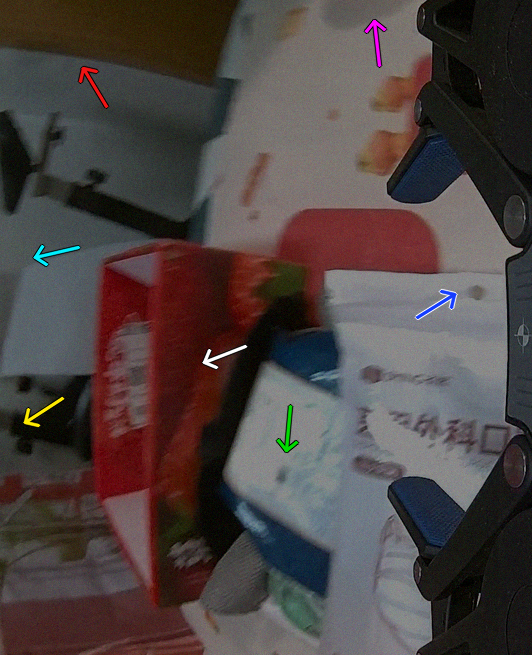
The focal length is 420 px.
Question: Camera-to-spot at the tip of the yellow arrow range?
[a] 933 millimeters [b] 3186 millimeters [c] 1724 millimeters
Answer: [a]

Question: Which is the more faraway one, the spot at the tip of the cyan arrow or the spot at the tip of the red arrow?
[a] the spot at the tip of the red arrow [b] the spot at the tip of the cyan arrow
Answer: [b]

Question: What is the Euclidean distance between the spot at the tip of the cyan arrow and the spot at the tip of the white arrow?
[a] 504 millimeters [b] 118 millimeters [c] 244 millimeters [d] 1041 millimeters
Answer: [d]

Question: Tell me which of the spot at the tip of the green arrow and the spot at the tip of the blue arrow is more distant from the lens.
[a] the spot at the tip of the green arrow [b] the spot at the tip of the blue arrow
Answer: [a]

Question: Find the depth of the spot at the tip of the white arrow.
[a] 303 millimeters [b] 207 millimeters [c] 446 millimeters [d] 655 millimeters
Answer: [a]

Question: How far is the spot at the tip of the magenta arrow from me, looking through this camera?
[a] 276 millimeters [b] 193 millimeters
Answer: [a]

